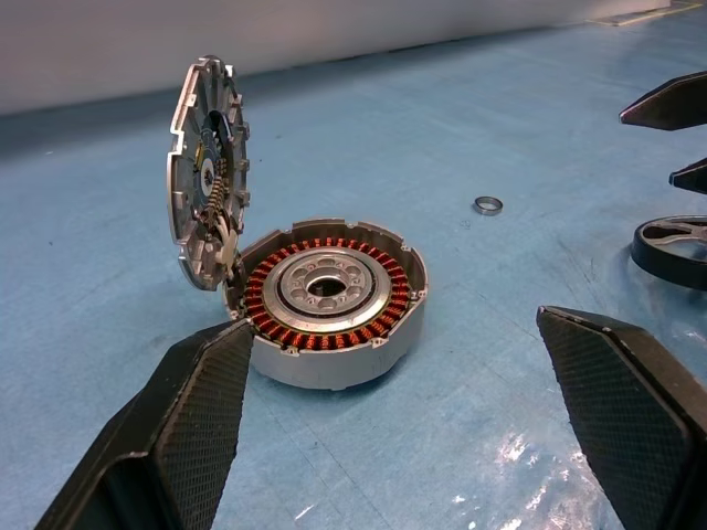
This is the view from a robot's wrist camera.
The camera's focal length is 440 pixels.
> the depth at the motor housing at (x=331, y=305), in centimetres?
20.0
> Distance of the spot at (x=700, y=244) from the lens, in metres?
0.247
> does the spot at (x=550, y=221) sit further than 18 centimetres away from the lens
Yes
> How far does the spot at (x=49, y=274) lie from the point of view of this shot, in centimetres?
25.0
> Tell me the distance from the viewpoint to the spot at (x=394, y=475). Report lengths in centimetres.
16.5
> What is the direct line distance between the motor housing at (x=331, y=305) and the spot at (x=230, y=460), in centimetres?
11.6
